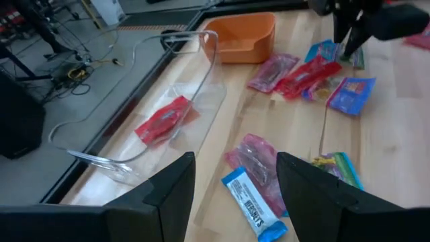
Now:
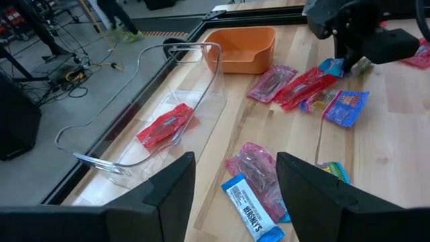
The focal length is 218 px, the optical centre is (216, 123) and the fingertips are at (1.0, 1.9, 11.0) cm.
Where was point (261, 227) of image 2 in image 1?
[263, 222]
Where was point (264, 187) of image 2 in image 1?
[266, 180]
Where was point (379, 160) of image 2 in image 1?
[387, 149]
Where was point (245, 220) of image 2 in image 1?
[246, 215]
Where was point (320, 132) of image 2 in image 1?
[324, 121]
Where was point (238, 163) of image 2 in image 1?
[239, 156]
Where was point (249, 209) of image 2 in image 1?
[250, 203]
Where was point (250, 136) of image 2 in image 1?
[251, 127]
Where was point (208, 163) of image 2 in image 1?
[208, 157]
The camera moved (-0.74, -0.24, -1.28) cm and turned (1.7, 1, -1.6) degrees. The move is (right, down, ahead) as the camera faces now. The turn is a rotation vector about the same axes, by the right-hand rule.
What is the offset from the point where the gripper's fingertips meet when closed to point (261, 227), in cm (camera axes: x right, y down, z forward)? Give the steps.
In image 1: (263, 222)
Lens distortion: small
Corrected for the turn = (263, 222) rotated by (-1.7, -1, 1.6) degrees = (257, 231)
Shift in x = 257 - 261 = -4 px, too small to triangulate
Depth ≈ 24.2 cm
Right of the camera ≈ 5.0 cm
Down from the camera ≈ 11.7 cm
From the fingertips = (right, down, depth) - fingertips = (5.0, 11.7, 24.2) - (1.0, 1.9, 11.0) = (4.0, 9.8, 13.2) cm
Would the fingertips close on that exact spot? no
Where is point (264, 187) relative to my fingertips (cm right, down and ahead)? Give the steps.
In image 1: (266, 180)
Lens distortion: small
Corrected for the turn = (266, 180) rotated by (-1.7, -1, 1.6) degrees = (261, 188)
Shift in x = 261 - 264 = -3 px, too small to triangulate
Depth ≈ 28.1 cm
Right of the camera = (x - centre x) × depth / focal length = (264 - 216) × 28.1 / 218 = 6.2 cm
Down from the camera = (y - centre y) × depth / focal length = (187 - 123) × 28.1 / 218 = 8.2 cm
From the fingertips = (right, down, depth) - fingertips = (6.2, 8.2, 28.1) - (1.0, 1.9, 11.0) = (5.2, 6.3, 17.1) cm
Would the fingertips close on that exact spot? no
